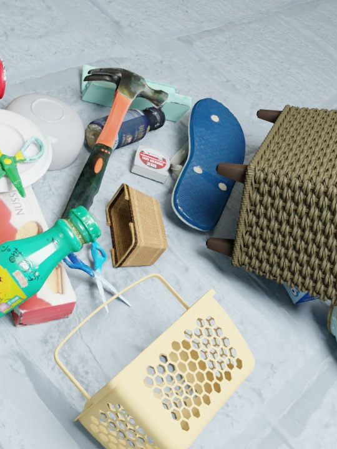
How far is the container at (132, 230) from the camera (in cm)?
81.2
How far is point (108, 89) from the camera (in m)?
0.983
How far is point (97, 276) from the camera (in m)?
0.733
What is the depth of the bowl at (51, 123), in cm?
87.7
